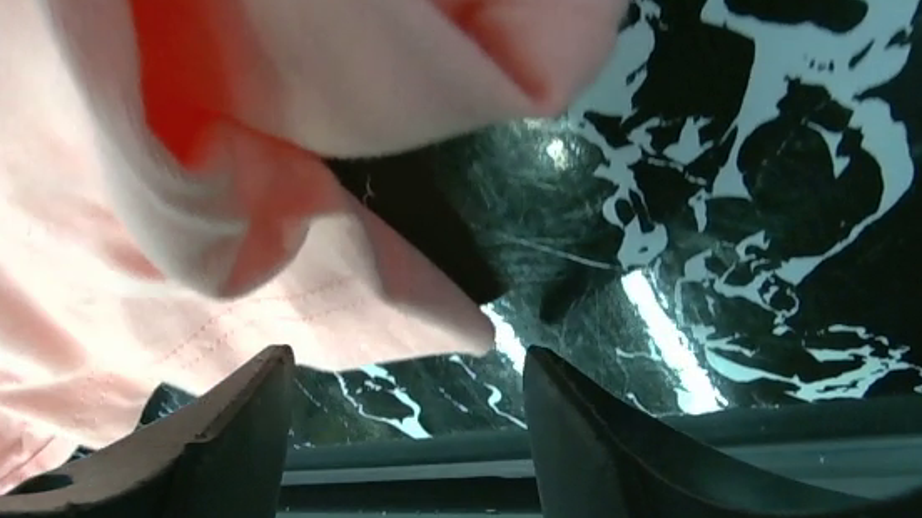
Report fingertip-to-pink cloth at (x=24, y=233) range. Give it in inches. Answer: 3.4 in
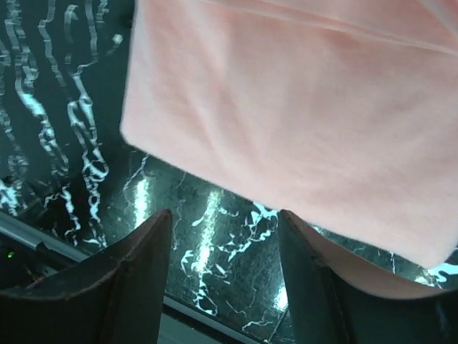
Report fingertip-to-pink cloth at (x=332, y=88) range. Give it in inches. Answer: 3.5 in
